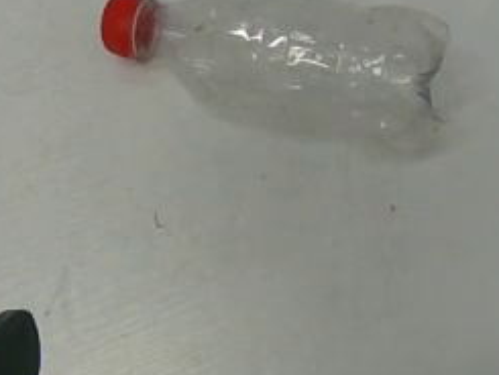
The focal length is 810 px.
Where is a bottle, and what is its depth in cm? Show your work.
Pixel: (284, 62)
Edges: (103, 38), (430, 81)
Size in the image = √((430 - 103)² + (81 - 38)²) = 330 px
Real size ≈ 15.2 cm
Depth = focal length × real size / size in the image = 810 × 15.2 / 330 = 37.3 cm
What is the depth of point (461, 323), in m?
0.375
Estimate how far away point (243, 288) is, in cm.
37.4
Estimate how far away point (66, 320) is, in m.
0.368
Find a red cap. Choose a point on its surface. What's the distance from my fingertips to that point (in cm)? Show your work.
Where the fingertips would meet: at (279, 335), depth ≈ 14.9 cm
Red cap: at (129, 13), depth ≈ 36.9 cm
Forward = object depth - fingertip depth = 36.9 - 14.9 = 22.0 cm
Right of the fingertips ≈ -7.3 cm
Down from the fingertips ≈ -12.0 cm
Total distance = √(forward² + right² + down²) = √(22.0² + (-7.3)² + (-12.0)²) = 26.1 cm
